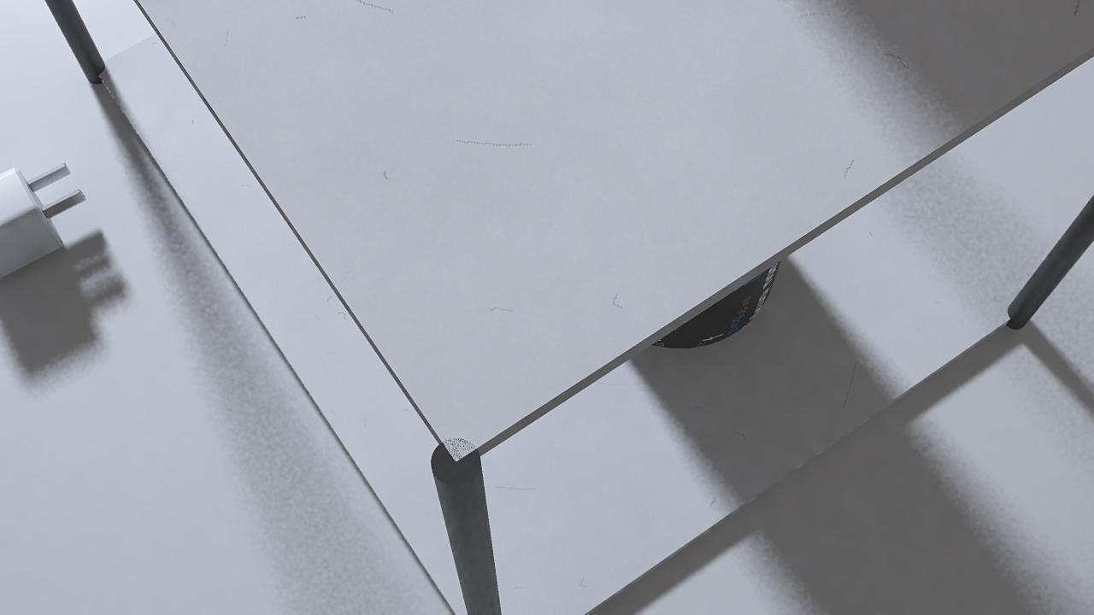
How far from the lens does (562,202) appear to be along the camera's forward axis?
28.0 centimetres

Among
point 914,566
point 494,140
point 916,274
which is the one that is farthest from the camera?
point 916,274

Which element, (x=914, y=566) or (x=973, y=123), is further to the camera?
(x=914, y=566)

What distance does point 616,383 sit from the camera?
1.732 feet

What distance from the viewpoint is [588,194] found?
280mm

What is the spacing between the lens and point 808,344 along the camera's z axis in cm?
53.4

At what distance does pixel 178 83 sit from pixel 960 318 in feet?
1.031

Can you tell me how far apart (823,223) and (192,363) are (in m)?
0.319

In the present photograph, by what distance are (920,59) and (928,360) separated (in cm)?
25.7

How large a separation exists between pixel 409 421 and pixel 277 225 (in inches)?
3.71

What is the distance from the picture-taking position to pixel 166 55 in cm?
58.1

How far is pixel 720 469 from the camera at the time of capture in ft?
1.692

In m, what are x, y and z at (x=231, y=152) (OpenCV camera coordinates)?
(-0.122, -0.060, 0.564)

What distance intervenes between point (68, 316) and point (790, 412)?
26.9 cm

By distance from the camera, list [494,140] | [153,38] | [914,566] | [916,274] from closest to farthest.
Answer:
[494,140] → [914,566] → [916,274] → [153,38]

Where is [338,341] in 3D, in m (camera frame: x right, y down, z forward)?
(-0.076, 0.012, 0.534)

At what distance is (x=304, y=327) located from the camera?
53.6 cm

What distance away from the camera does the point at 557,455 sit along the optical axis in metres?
0.517

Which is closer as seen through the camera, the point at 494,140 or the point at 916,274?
the point at 494,140

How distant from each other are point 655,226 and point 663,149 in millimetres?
17

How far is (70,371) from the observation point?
53.6 centimetres

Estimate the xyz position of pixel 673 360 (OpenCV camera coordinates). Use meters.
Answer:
(0.046, 0.019, 0.531)
